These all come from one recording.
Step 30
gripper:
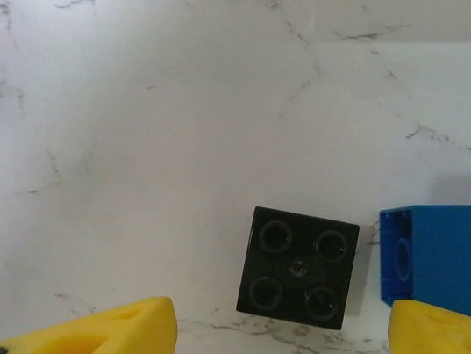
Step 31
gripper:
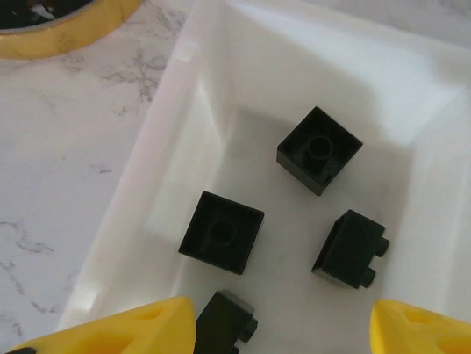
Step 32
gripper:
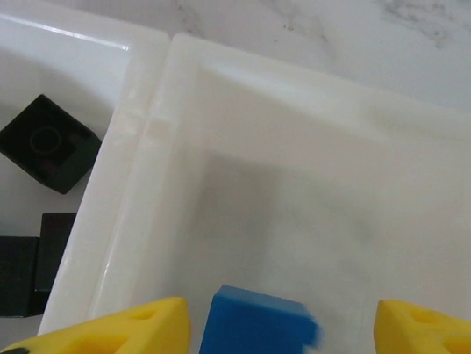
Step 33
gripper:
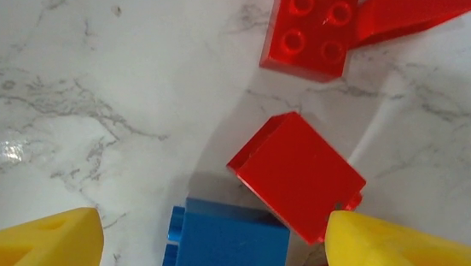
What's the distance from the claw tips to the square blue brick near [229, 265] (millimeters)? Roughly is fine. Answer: It measures 30mm.
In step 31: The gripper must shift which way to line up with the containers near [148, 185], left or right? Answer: left
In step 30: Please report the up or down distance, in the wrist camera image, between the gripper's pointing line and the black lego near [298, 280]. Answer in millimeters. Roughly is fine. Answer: 5mm up in the wrist view.
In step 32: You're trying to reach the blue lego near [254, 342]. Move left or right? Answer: Left, I think.
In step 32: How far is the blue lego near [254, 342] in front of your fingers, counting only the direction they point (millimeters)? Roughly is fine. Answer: The blue lego near [254, 342] is 20mm ahead.
